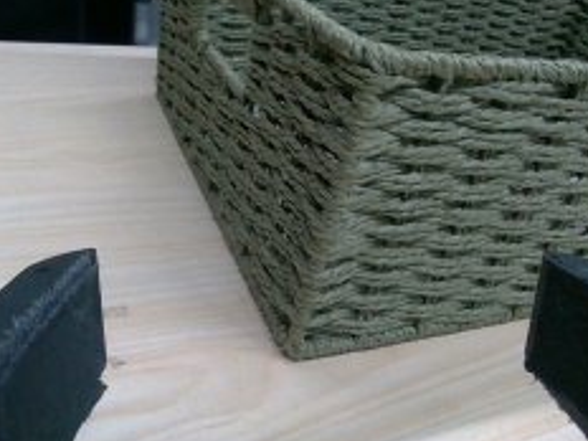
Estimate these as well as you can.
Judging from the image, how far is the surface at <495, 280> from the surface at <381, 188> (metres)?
0.087 metres.
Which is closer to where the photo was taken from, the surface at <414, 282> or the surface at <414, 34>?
The surface at <414, 282>.
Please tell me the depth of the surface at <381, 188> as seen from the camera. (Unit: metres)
0.187 metres.
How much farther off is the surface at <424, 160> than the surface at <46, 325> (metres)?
0.112 metres.
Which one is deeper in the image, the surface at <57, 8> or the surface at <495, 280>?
The surface at <57, 8>.
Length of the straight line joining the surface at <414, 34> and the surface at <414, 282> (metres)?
0.291 metres.
